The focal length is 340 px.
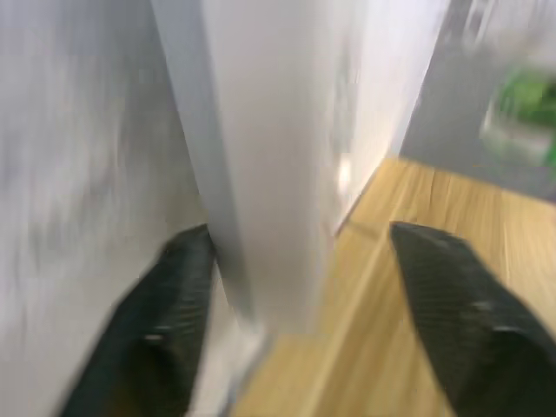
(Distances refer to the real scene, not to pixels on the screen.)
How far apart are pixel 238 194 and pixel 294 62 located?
0.102ft

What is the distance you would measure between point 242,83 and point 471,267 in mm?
59

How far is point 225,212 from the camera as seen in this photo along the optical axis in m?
0.082

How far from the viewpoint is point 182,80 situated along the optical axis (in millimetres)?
64

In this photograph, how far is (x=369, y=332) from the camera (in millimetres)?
322

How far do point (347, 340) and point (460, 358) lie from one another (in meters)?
0.266

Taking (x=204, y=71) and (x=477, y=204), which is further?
(x=477, y=204)

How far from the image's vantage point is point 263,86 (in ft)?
0.207

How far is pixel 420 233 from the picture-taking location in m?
0.084

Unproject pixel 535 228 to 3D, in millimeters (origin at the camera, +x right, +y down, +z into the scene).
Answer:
(344, 28, 458)

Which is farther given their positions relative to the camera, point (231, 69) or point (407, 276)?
point (407, 276)

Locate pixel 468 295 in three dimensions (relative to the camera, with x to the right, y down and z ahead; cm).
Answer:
(3.5, 1.7, 6.4)

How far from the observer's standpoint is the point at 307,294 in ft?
0.322

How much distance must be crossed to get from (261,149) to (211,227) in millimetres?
25

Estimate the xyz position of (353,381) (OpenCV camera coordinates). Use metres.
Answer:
(0.061, 0.146, 0.286)

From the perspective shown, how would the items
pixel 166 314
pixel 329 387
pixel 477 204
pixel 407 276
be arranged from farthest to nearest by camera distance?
pixel 477 204 > pixel 329 387 > pixel 407 276 > pixel 166 314

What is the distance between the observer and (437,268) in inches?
2.91

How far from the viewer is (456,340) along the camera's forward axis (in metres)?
0.066

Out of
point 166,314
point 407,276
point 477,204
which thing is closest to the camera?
point 166,314

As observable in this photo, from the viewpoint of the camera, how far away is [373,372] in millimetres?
294

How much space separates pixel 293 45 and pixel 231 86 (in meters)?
0.013

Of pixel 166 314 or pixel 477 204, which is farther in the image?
pixel 477 204

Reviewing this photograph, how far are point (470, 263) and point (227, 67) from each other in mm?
63
